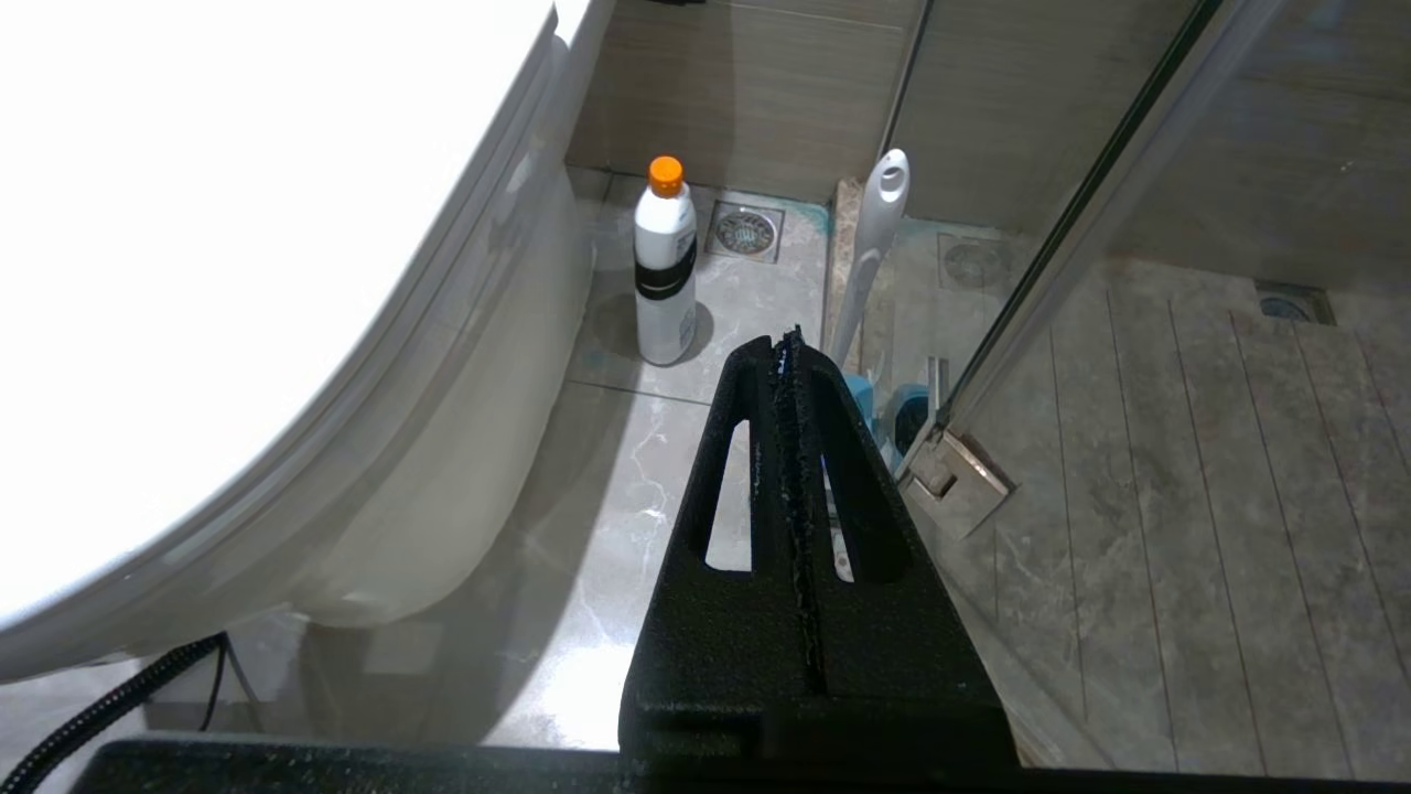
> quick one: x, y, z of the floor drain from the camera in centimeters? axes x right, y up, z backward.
(5.1, 21.9, -96.2)
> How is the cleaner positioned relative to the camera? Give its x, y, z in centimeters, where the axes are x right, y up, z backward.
(-4.5, 12.6, -70.3)
